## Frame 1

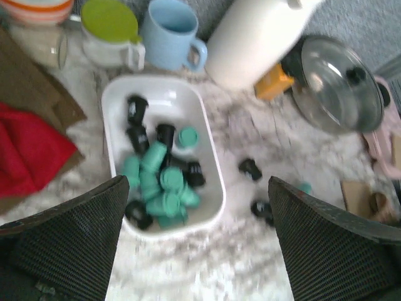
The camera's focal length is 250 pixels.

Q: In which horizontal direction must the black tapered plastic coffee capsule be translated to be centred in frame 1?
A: Right
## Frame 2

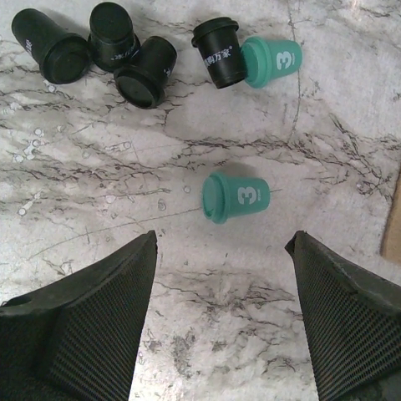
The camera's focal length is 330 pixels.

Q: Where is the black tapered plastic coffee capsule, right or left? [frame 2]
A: Left
